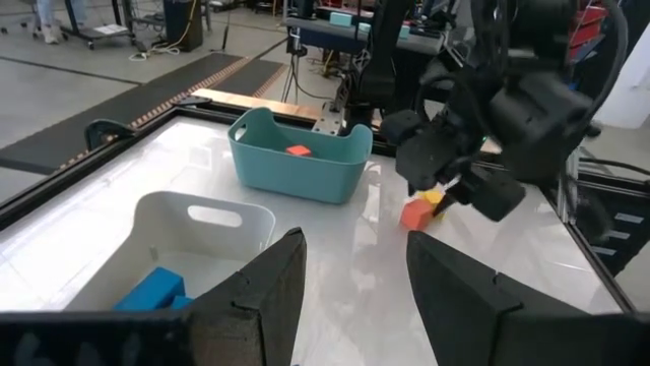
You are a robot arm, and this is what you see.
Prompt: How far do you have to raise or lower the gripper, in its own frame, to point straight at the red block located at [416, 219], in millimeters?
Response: Move the gripper 148mm down.

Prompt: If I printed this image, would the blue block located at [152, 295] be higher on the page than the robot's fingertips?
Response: No.

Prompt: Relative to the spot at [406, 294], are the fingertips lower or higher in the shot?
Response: In the shot, the fingertips appear higher than the spot at [406, 294].

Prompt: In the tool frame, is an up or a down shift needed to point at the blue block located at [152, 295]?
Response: You'd move down.

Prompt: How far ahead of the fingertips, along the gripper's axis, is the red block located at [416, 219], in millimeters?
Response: The red block located at [416, 219] is 328mm ahead.

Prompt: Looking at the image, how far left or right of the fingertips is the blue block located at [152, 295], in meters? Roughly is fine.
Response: About 0.17m to the left, I think.

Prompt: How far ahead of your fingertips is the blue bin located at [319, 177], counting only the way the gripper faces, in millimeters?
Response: 345mm or so.

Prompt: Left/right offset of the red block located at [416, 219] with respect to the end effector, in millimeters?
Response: Roughly 115mm to the right.

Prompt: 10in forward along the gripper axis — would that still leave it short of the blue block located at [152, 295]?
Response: no

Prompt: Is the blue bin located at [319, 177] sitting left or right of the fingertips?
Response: Easy: left.

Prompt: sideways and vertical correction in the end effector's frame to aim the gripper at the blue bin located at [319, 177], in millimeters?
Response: Move the gripper 24mm to the left and 92mm down.

